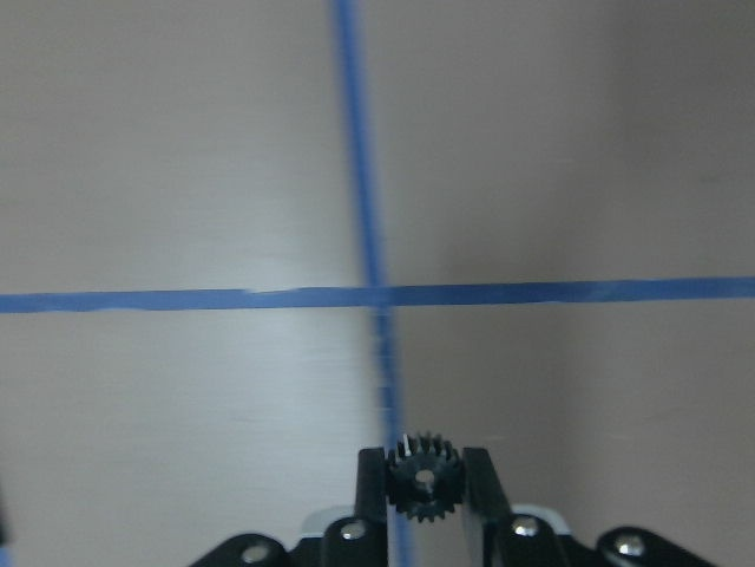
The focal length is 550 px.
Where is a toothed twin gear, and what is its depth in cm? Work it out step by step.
Pixel: (426, 478)
Endpoints: (425, 435), (425, 517)
Span in the image = 517 - 435 = 82 px
True span ~ 2.2 cm
Distance = focal length * true span / span in the image = 550 * 2.2 / 82 = 14.8 cm
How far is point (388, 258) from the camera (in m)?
0.277
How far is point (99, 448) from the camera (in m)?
0.327
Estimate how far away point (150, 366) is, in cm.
30.9
